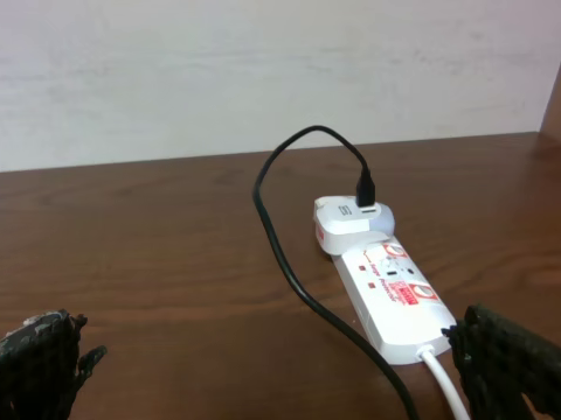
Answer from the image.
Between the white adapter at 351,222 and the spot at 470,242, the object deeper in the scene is the spot at 470,242.
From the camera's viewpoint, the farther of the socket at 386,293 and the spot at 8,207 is the spot at 8,207.
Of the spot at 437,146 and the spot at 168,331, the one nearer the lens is the spot at 168,331.
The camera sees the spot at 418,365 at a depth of 27.0 cm.
